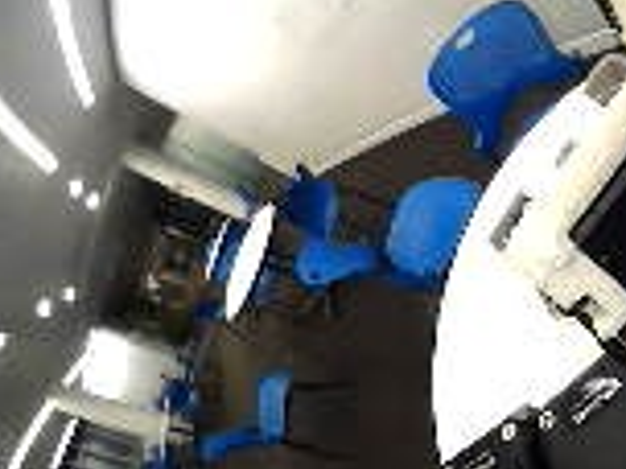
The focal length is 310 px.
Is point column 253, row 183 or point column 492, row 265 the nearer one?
point column 492, row 265
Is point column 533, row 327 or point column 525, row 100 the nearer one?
point column 533, row 327
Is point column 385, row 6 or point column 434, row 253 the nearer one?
point column 434, row 253
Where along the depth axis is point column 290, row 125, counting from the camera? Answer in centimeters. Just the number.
361.3
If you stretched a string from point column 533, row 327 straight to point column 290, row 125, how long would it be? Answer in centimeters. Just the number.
357.5
